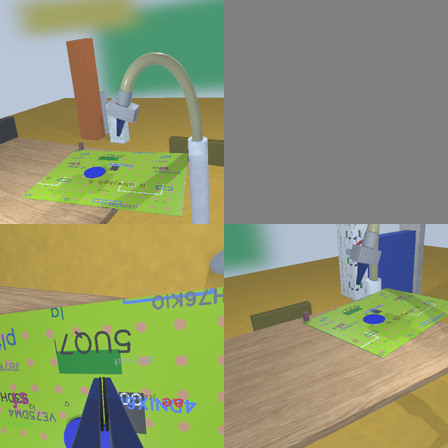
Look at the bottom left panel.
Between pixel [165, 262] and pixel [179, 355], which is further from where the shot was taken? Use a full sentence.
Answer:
Between pixel [179, 355] and pixel [165, 262], the one lying at greater depth is pixel [165, 262].
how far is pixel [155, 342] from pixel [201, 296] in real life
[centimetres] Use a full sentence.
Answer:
Taking depth into account, pixel [201, 296] and pixel [155, 342] are 7.1 centimetres apart.
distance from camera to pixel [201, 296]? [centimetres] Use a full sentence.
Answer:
Measured from the camera, pixel [201, 296] is 19.7 centimetres away.
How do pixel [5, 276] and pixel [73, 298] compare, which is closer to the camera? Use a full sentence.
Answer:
Of the two, pixel [5, 276] and pixel [73, 298], the one nearest the camera is pixel [73, 298].
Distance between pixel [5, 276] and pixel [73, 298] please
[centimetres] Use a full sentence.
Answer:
Pixel [73, 298] lies at a distance from pixel [5, 276] of about 104.6 centimetres.
